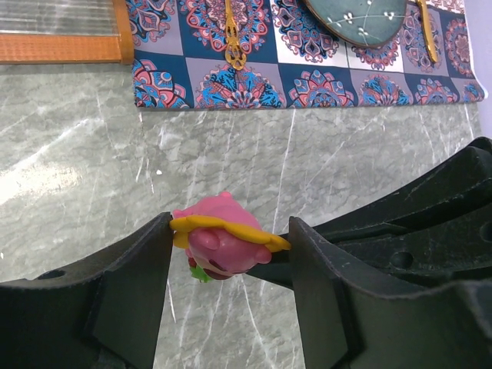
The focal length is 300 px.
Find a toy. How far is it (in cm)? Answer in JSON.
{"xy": [224, 241], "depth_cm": 14.2}
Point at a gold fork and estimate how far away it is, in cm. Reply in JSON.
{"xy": [234, 55], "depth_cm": 33.6}
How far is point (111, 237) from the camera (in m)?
0.275
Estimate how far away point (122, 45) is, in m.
0.255
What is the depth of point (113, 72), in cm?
28.4
